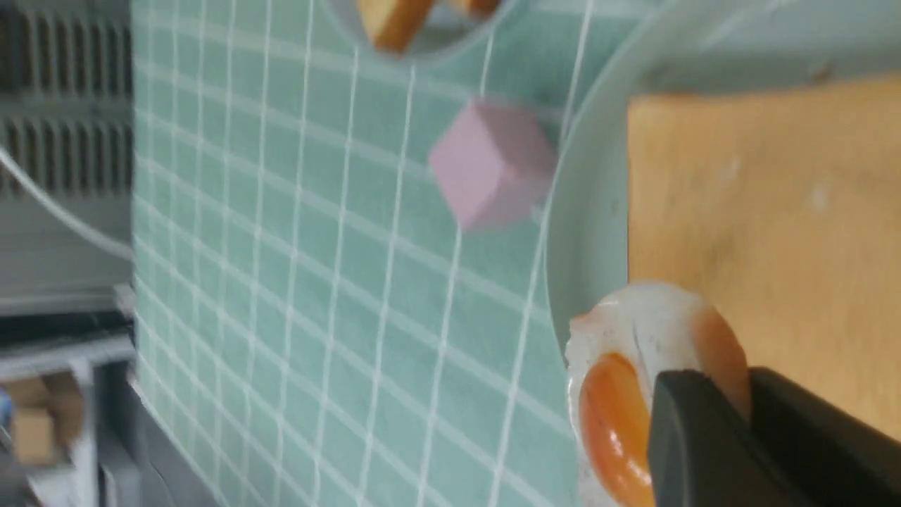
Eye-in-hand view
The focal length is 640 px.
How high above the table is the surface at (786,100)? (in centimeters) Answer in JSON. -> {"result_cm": 1.5}
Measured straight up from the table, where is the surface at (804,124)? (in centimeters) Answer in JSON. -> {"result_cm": 1.8}
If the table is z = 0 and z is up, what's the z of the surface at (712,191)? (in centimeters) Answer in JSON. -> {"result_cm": 1.9}
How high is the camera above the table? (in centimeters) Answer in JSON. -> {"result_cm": 20.7}
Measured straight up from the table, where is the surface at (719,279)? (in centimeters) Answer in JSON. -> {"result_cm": 2.1}
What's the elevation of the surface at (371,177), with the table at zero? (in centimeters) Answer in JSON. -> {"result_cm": 0.0}
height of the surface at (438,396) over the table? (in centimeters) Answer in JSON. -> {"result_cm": 0.0}
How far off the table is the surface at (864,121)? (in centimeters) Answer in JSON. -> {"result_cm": 1.7}
